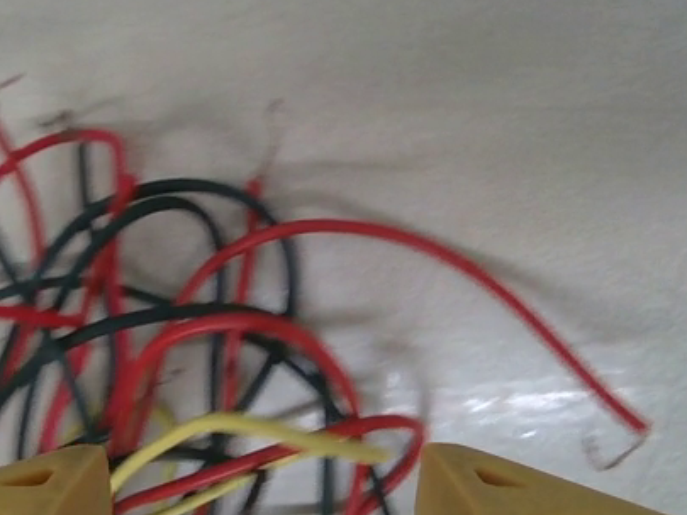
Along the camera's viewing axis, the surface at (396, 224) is 15.5cm out.
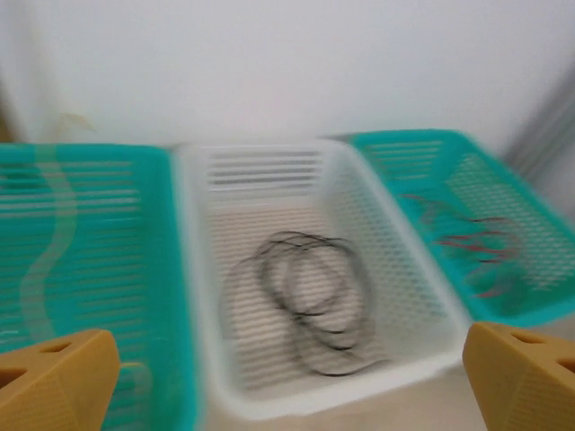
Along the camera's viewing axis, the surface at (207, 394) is 27.1cm out.
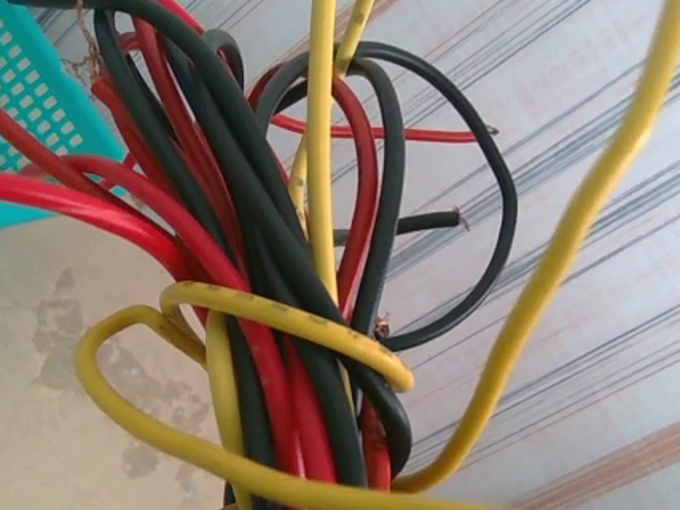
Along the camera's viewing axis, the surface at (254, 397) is 7.0cm out.
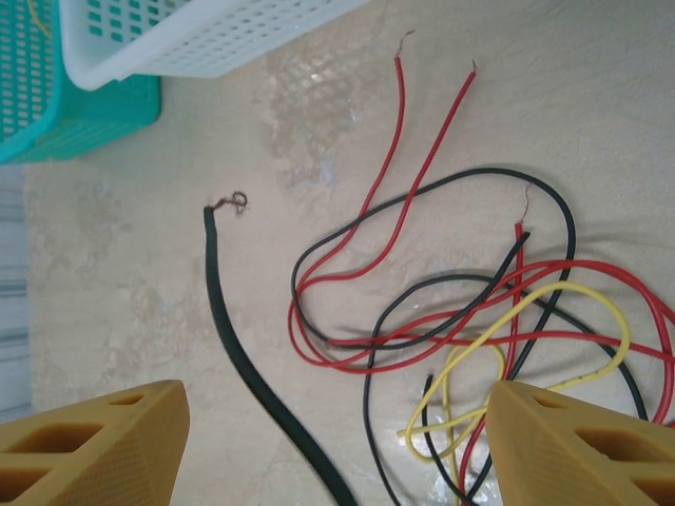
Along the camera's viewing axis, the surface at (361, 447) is 27.6cm out.
